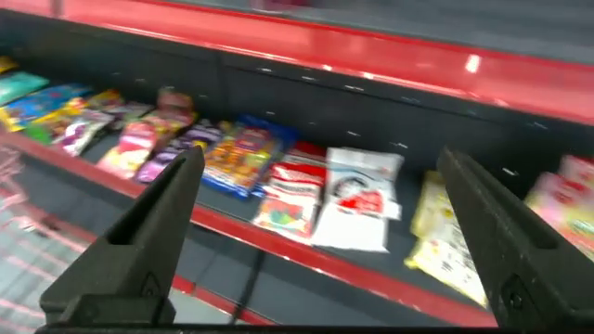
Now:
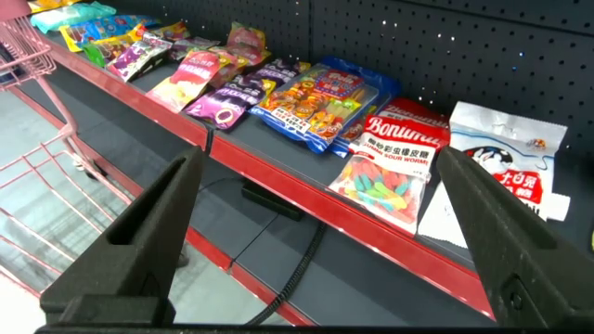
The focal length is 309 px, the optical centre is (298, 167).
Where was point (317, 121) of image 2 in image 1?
[239, 174]
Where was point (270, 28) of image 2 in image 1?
[194, 93]
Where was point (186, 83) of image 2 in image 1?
[131, 152]
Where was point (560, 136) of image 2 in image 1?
[396, 164]
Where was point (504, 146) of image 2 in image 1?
[361, 175]
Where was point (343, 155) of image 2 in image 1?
[261, 195]
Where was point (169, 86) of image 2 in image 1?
[117, 157]
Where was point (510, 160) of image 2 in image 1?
[364, 185]
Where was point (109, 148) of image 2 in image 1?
[59, 204]
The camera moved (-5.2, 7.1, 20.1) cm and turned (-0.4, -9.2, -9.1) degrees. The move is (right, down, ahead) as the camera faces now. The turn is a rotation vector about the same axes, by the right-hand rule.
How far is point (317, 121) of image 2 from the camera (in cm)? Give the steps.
Match in image 1: (239, 174)
Lens distortion: small
With the camera's turn undone = (239, 174) rotated by (0.4, 9.2, 9.1) degrees = (289, 166)
Disparity in y = 166 − 121 = 45 px
Pixels from centre = 166 − 167 = -1 px
Depth = (focal length × move down − pixels from centre × move ahead) / disparity = (309 × 7.1 − (-1) × 20.1) / 45 = (2193.9 − (-20.1)) / 45 = 2214 / 45 = 49.2 cm
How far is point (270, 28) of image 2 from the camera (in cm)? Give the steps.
Match in image 1: (194, 93)
Lens distortion: small
With the camera's turn undone = (194, 93) rotated by (0.4, 9.2, 9.1) degrees = (259, 82)
Disparity in y = 82 − 28 = 54 px
Pixels from centre = 82 − 167 = -85 px
Depth = (focal length × move down − pixels from centre × move ahead) / disparity = (309 × 7.1 − (-85) × 20.1) / 54 = (2193.9 − (-1708.5)) / 54 = 3902.4 / 54 = 72.3 cm
